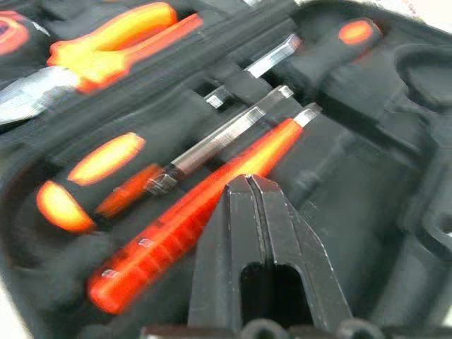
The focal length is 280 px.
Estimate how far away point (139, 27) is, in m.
0.172
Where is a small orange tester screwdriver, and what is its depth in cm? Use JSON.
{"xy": [191, 219], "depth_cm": 10.1}
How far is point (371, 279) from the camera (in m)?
0.101
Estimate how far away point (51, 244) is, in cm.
10.2
